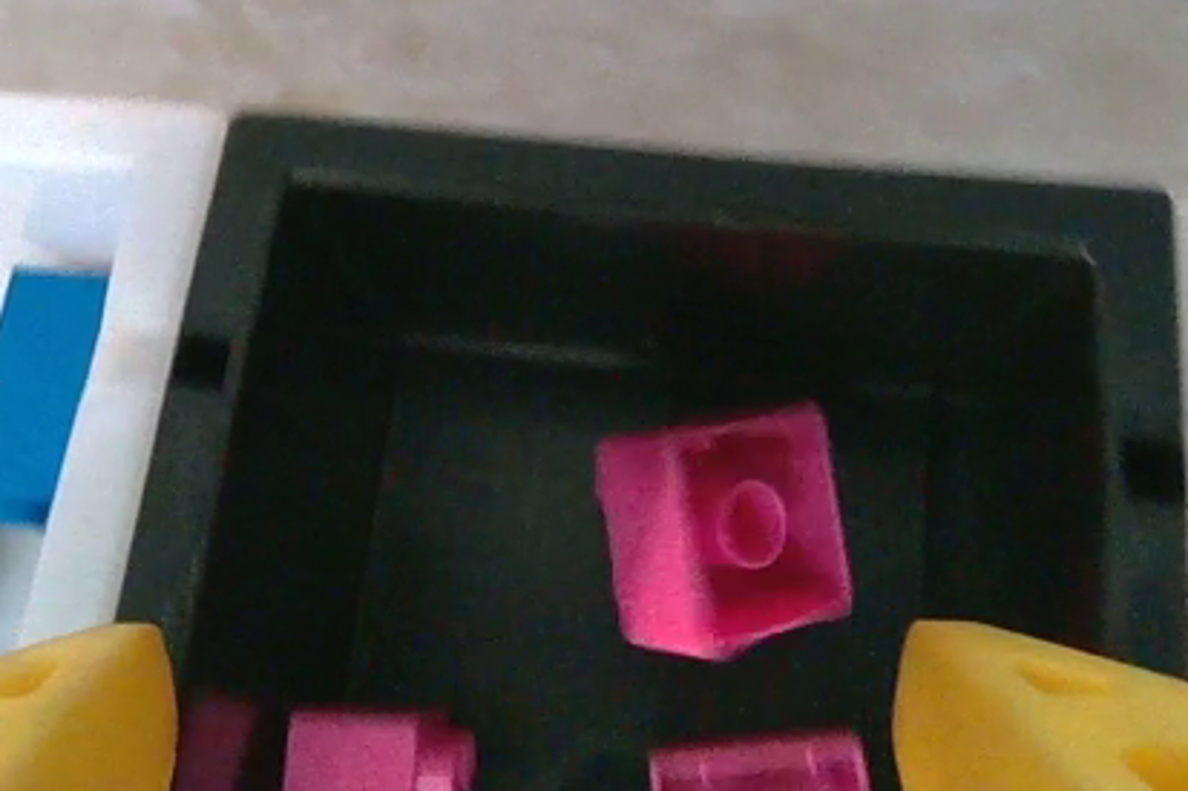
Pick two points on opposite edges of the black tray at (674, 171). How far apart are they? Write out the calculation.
True span ~ 12.0 cm
Edges: (136, 523), (1186, 523)
Apparent span = 1186 - 136 = 1050 px
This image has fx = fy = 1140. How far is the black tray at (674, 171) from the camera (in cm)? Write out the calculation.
Distance = focal length * true span / apparent span = 1140 * 12.0 / 1050 = 13.0 cm
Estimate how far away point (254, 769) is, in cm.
15.4
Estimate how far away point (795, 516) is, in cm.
17.1
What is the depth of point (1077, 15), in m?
0.231
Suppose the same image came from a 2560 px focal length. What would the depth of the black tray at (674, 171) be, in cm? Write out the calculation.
Distance = focal length * true span / apparent span = 2560 * 12.0 / 1050 = 29.3 cm
